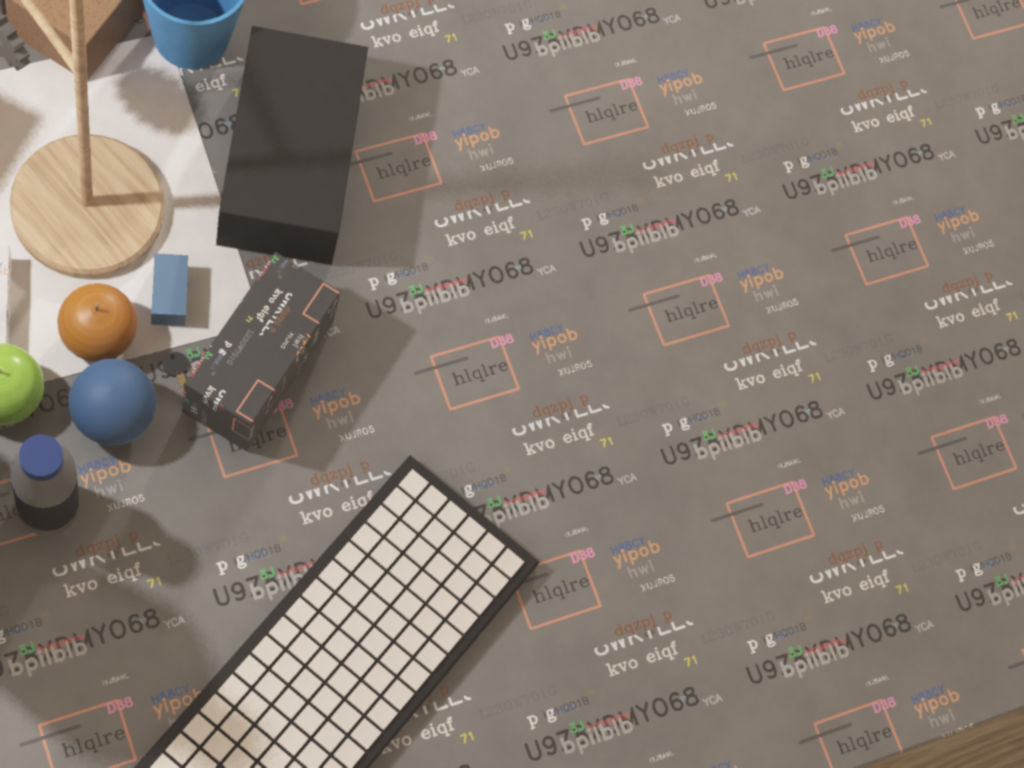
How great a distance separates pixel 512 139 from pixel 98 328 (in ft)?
1.266

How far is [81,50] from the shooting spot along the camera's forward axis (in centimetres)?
145.9

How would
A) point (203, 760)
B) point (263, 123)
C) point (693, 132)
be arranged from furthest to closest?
point (693, 132)
point (263, 123)
point (203, 760)

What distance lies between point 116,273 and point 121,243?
24 millimetres

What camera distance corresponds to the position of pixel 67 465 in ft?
5.061

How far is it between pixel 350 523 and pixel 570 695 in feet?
0.695

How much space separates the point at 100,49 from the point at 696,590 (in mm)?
636

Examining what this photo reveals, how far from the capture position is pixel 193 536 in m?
1.649

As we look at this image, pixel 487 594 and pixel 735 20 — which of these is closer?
pixel 487 594

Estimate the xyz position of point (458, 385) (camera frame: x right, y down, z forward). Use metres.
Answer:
(-0.042, 0.001, 1.722)

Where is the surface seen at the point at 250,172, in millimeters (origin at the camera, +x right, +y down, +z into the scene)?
(-201, -162, 1677)

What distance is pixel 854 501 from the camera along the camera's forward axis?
68.69 inches

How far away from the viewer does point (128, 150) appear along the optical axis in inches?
67.92

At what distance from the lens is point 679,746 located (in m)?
1.657

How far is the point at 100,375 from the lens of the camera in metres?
1.614

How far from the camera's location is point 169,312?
5.498 ft

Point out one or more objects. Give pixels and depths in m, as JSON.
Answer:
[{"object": "ball", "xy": [112, 402], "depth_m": 1.607}, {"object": "key", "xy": [176, 367], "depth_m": 1.686}]

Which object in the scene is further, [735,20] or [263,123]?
[735,20]
